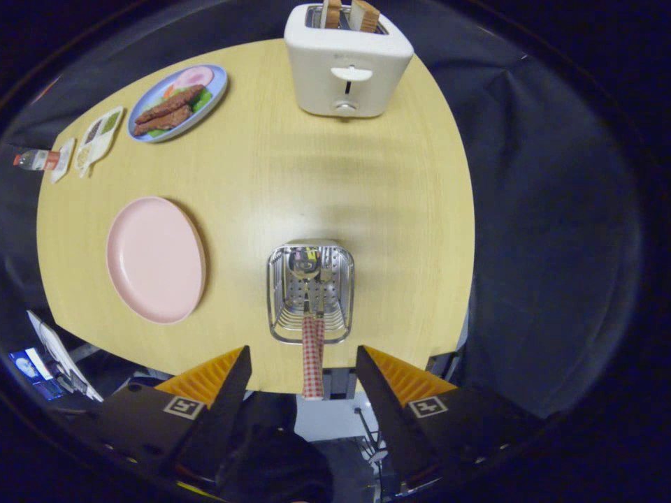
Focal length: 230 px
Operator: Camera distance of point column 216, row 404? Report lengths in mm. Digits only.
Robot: 65
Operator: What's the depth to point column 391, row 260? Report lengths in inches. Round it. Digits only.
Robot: 12
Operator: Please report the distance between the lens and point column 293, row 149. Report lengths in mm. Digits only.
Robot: 270
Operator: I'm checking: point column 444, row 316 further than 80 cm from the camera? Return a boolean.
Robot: false
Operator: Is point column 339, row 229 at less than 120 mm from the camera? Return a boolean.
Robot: false
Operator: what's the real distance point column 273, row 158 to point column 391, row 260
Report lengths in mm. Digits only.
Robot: 222
